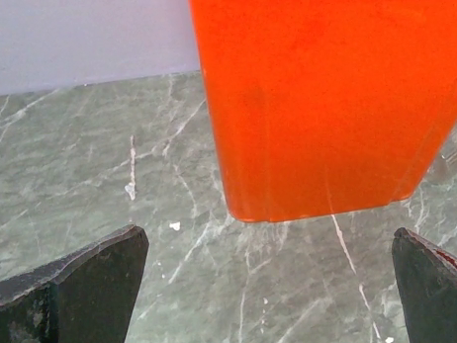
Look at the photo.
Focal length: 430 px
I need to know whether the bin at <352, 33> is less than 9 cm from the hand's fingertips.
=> No.
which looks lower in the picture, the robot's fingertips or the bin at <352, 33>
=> The robot's fingertips.
